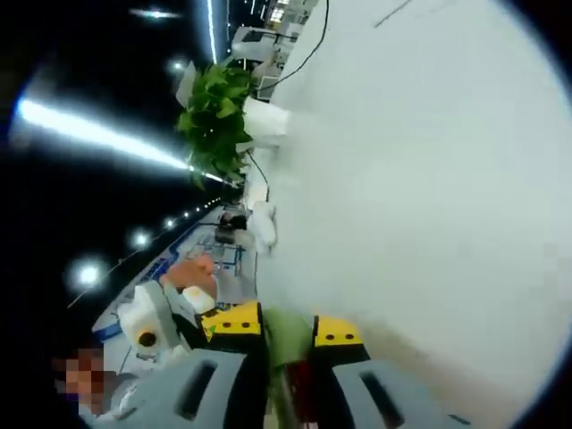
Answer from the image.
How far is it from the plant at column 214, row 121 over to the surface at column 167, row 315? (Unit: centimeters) 40.8cm
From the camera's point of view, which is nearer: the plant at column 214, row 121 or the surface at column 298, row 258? the surface at column 298, row 258
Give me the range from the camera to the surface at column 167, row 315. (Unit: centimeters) 14.6cm
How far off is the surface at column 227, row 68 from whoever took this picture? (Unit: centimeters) 31.5cm
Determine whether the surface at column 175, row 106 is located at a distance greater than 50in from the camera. yes
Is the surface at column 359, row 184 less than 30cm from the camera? yes
